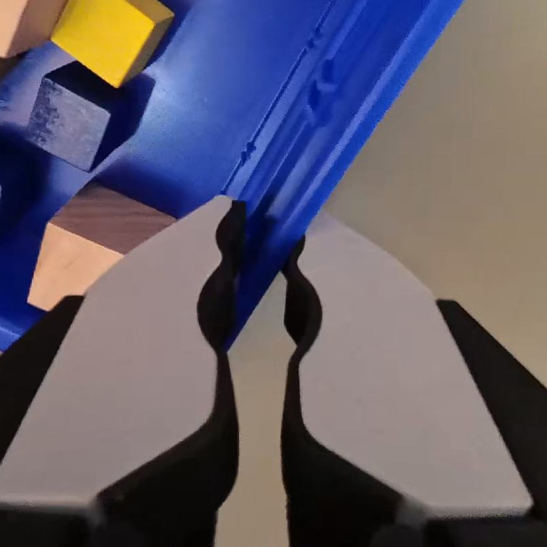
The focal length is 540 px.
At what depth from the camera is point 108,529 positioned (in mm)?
61

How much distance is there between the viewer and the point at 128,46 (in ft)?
0.498

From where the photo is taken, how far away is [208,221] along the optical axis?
11.4 cm

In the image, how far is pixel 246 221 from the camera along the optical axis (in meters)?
0.131

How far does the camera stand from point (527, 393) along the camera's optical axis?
79mm

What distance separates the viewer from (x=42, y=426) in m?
0.072

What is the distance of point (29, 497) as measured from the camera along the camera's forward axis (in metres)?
0.064

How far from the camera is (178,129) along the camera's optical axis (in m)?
0.192

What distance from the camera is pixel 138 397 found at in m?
0.076

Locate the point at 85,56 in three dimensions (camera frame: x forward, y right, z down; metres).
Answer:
(0.154, -0.055, -0.064)
